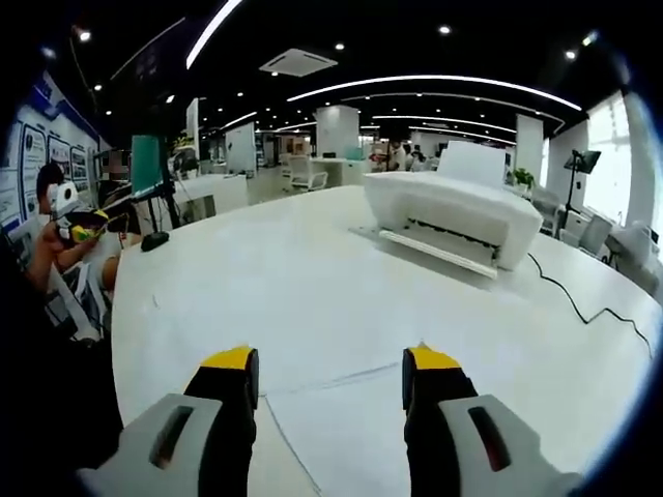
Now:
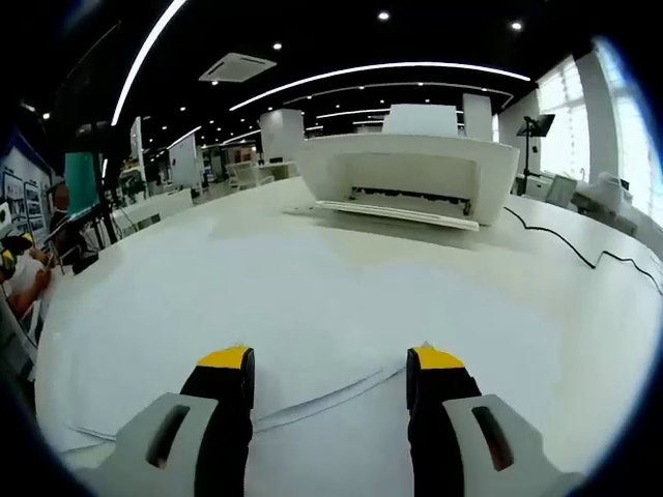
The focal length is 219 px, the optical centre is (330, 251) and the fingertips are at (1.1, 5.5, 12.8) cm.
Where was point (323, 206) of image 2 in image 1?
[382, 236]
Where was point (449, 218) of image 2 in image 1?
[477, 265]
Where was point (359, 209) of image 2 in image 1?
[410, 244]
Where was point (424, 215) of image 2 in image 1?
[458, 259]
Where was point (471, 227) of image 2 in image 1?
[492, 275]
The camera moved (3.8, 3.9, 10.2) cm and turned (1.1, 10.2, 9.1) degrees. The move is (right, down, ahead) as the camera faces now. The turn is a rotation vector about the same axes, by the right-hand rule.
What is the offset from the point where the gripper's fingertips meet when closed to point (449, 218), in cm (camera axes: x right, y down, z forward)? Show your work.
In image 1: (477, 265)
Lens distortion: too large to triangulate
Depth by eye ≈ 26.9 cm
Right of the camera ≈ 16.4 cm
Down from the camera ≈ -4.5 cm
From the fingertips = (right, down, depth) - fingertips = (16.4, -4.5, 26.9) - (1.1, 5.5, 12.8) = (15.3, -10.0, 14.1) cm
Between the fingers? no
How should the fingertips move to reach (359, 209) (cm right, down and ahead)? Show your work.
In image 1: (410, 244)
Lens distortion: small
Without the rotation = (410, 244) rotated by (-1.1, -10.2, -9.1) degrees = (367, 239)
Parallax in y = 239 - 209 = 30 px
Pixels from centre = 239 - 251 = -12 px
Depth = (focal length * move down - pixels from centre * move ahead) / parallax = (219 * 3.9 - (-12) * 10.2) / 30 = (854.1 - (-122.4)) / 30 = 976.5 / 30 = 32.5 cm
Right of the camera ≈ 4.5 cm
Down from the camera ≈ -6.4 cm
From the fingertips = (right, down, depth) - fingertips = (4.5, -6.4, 32.5) - (1.1, 5.5, 12.8) = (3.4, -11.9, 19.7) cm
Between the fingers? no
